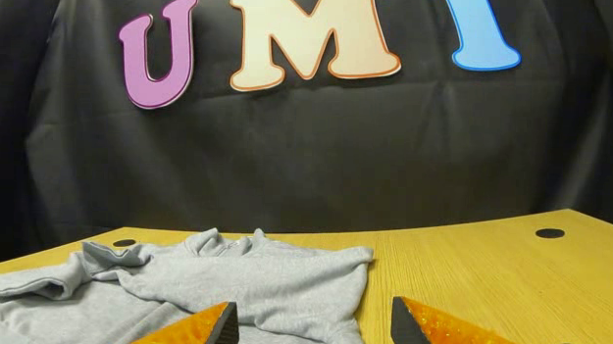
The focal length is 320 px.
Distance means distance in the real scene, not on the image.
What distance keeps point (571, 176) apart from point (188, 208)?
94.7 cm

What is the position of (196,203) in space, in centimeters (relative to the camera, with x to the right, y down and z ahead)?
(-26.5, 8.7, 72.7)

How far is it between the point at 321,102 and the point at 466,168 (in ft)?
1.134

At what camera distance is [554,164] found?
1.847 ft

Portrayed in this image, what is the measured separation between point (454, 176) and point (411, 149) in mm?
116

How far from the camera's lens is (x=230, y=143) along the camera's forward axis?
0.687m

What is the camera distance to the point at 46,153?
725 millimetres

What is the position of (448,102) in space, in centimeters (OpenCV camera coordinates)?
(29.6, -16.3, 59.5)

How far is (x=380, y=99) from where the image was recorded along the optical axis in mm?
619

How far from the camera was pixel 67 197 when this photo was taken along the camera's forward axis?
0.762 meters

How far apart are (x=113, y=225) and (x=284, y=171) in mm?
570

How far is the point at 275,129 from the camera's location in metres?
0.665

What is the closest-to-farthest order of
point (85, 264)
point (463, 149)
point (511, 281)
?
1. point (511, 281)
2. point (85, 264)
3. point (463, 149)

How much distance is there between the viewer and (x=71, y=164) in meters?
0.757

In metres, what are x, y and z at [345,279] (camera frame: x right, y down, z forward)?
(0.050, 0.159, 0.384)

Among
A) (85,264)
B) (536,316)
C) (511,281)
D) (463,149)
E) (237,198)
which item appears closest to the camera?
(536,316)

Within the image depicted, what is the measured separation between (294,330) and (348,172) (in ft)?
1.406

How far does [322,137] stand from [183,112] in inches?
13.32

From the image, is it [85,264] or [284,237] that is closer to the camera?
[85,264]

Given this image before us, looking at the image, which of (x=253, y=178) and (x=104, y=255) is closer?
(x=104, y=255)

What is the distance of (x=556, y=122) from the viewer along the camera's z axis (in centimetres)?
54.9

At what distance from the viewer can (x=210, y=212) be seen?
72.4 centimetres
